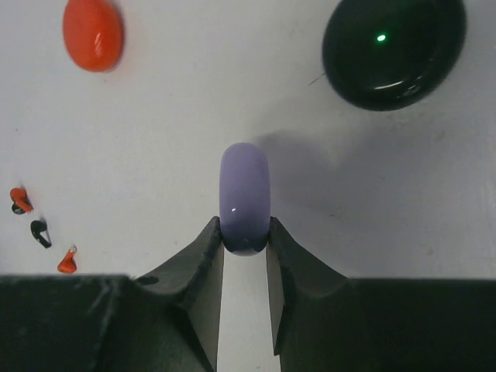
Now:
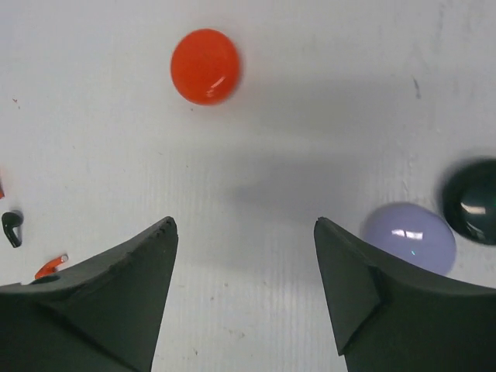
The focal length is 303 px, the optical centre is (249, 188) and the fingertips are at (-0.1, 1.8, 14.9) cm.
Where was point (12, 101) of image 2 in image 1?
[13, 130]
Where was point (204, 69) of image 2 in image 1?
[87, 34]
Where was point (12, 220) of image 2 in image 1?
[38, 226]
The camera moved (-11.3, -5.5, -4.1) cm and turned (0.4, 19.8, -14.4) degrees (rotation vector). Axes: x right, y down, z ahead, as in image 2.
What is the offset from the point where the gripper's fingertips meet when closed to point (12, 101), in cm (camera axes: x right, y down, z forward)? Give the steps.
Match in image 1: (13, 130)
Lens distortion: small
With the camera's turn undone = (13, 130) rotated by (-0.4, -19.8, 14.4) degrees = (-189, 7)
Disparity in x = -189 − 12 = -201 px
Pixels from centre = -189 − 249 = -438 px
Depth = (focal length × move right − pixels from centre × move ahead) / disparity = (303 × (-11.3) − (-438) × (-4.1)) / (-201) = (-3423.9 − 1795.8) / (-201) = -5219.7 / (-201) = 26.0 cm
Right of the camera ≈ -20.7 cm
Down from the camera ≈ -7.6 cm
Offset = (right, down, depth) − fingertips = (-20.7, -7.6, 26.0) − (-0.1, 1.8, 14.9) = (-20.6, -9.4, 11.1) cm
Between the fingers? no
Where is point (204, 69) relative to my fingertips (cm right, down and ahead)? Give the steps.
Match in image 1: (87, 34)
Lens distortion: small
With the camera's turn undone = (87, 34) rotated by (-0.4, -19.8, 14.4) degrees = (-20, -66)
Disparity in x = -20 − 204 = -224 px
Pixels from centre = -20 − 249 = -269 px
Depth = (focal length × move right − pixels from centre × move ahead) / disparity = (303 × (-11.3) − (-269) × (-4.1)) / (-224) = (-3423.9 − 1102.9) / (-224) = -4526.8 / (-224) = 20.2 cm
Right of the camera = (x − centre x) × depth / focal length = (204 − 249) × 20.2 / 303 = -3.0 cm
Down from the camera = (y − centre y) × depth / focal length = (69 − 188) × 20.2 / 303 = -7.9 cm
Offset = (right, down, depth) − fingertips = (-3.0, -7.9, 20.2) − (-0.1, 1.8, 14.9) = (-2.9, -9.7, 5.3) cm
Between the fingers? no
